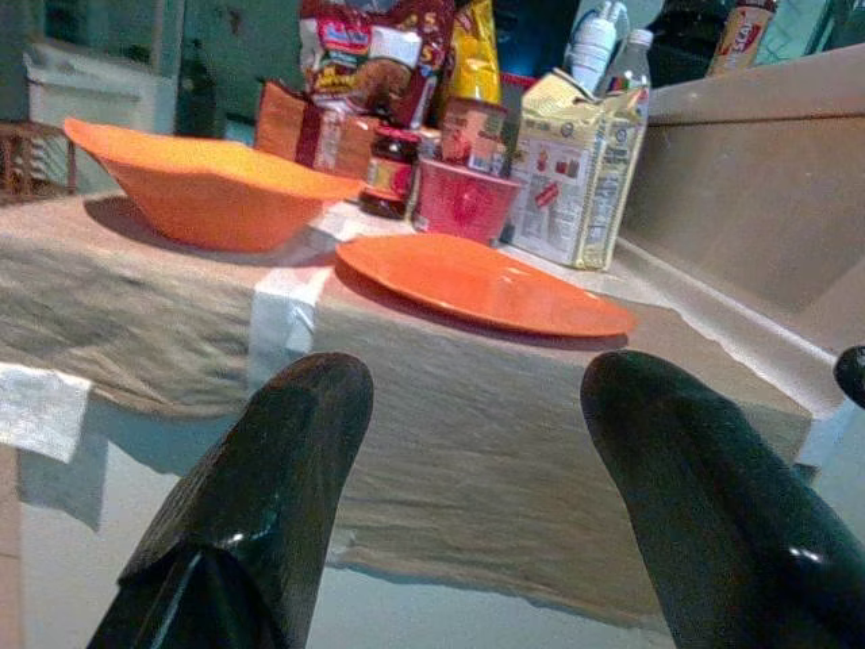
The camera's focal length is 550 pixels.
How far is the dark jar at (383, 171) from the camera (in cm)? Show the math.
Physical size ≈ 5.2 cm
Edge pixels: (369, 168), (411, 177)
Size in pixels = sqrt((411 - 369)^2 + (177 - 168)^2) = 43 px
Depth = focal length * physical size / size in pixels = 550 * 5.2 / 43 = 66.5 cm
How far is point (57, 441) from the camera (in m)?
0.340
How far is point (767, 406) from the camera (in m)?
0.348
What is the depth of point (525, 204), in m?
0.684
